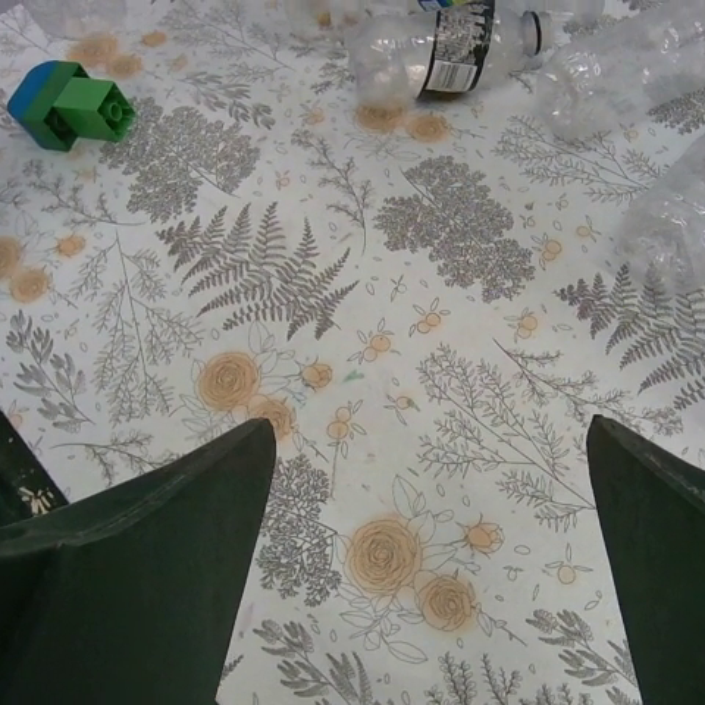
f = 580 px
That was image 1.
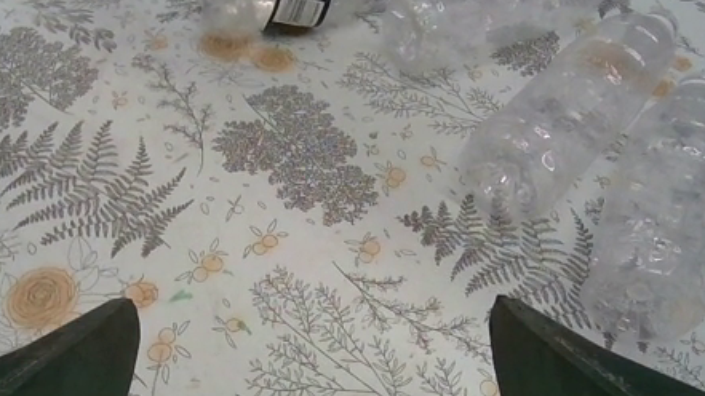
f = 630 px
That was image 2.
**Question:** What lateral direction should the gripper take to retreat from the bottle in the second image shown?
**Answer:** left

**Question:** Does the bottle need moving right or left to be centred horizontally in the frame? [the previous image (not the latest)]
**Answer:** left

